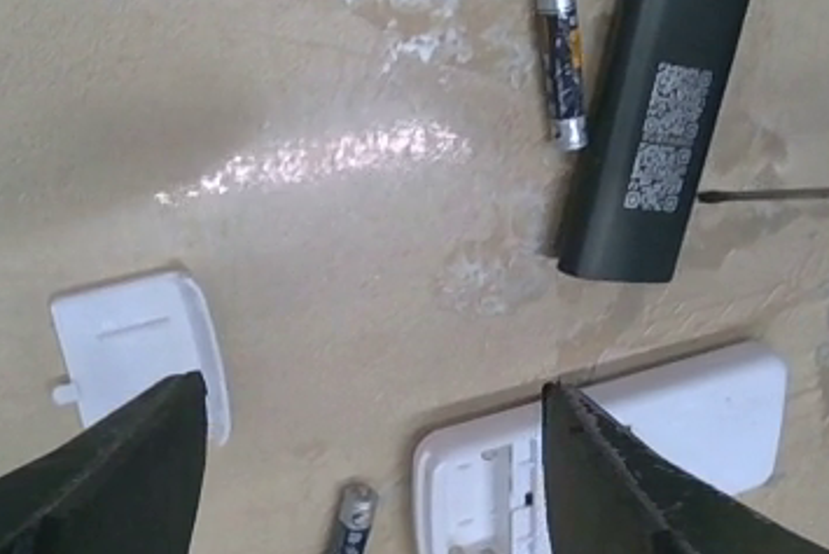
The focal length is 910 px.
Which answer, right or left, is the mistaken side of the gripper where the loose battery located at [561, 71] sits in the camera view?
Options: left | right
left
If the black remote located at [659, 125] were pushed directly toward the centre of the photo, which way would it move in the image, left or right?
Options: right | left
left
